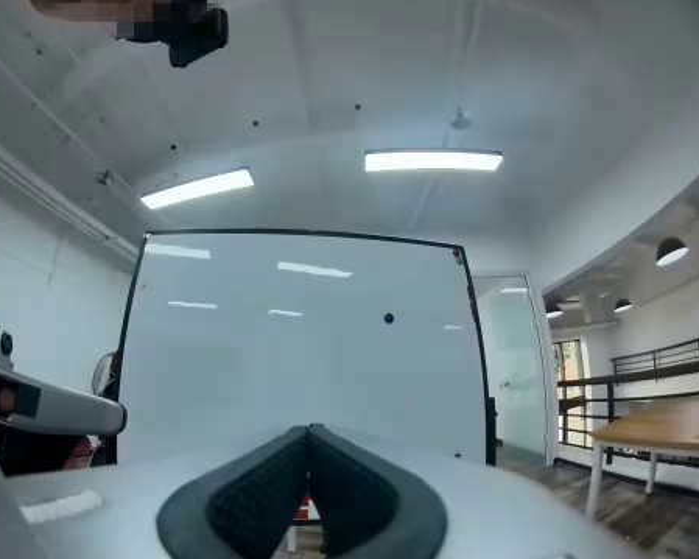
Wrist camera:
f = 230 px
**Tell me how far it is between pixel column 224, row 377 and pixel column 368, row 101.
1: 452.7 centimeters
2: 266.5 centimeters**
2

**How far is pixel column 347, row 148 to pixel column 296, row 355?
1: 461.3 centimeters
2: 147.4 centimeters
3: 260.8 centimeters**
3

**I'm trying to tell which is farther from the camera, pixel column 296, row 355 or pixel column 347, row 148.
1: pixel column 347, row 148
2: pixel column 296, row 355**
1

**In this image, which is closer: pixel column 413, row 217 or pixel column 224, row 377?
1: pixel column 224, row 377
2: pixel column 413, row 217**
1

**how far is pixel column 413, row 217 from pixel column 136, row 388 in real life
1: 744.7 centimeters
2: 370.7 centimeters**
2

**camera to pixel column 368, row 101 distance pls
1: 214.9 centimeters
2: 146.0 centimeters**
1

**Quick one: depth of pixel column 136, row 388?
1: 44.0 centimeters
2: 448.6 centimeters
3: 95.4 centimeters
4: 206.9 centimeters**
1

